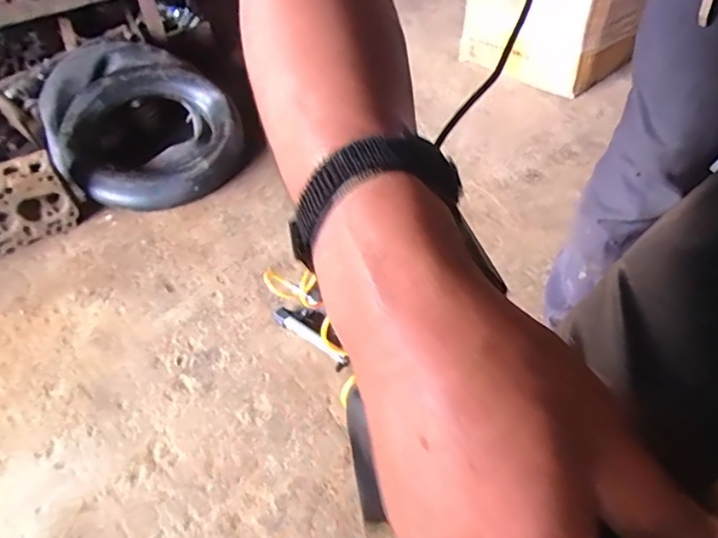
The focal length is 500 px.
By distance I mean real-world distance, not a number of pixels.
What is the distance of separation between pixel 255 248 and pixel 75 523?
652 mm

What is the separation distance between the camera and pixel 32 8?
1.49m

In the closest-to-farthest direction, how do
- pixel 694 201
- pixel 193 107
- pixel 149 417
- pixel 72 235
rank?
pixel 694 201 < pixel 149 417 < pixel 72 235 < pixel 193 107

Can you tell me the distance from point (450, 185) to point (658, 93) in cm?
43.5

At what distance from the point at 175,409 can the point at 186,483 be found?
150mm

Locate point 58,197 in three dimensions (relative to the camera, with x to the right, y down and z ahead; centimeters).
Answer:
(-75.9, -18.2, 125.6)

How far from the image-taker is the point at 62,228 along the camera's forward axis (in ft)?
4.20

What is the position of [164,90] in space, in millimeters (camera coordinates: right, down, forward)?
(-546, -501, 1399)

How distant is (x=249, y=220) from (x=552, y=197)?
30.64 inches

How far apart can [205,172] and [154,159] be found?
0.566 feet

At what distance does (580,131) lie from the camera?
1.51 metres

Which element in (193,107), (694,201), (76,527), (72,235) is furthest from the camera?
(193,107)

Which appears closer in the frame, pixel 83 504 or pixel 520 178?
pixel 83 504

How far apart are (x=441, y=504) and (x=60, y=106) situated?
1.51 meters

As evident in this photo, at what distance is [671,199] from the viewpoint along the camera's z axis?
0.58 m

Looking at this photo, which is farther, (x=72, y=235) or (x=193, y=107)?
(x=193, y=107)

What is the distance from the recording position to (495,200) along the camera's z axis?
1.29m

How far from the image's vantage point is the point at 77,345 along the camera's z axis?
3.499 feet

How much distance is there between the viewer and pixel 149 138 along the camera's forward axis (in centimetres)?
138.6

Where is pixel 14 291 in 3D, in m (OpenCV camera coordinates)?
(-0.864, 0.057, 1.250)

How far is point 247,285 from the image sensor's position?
114.0cm

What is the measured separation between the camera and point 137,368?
99.8 centimetres

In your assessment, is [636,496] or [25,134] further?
[25,134]
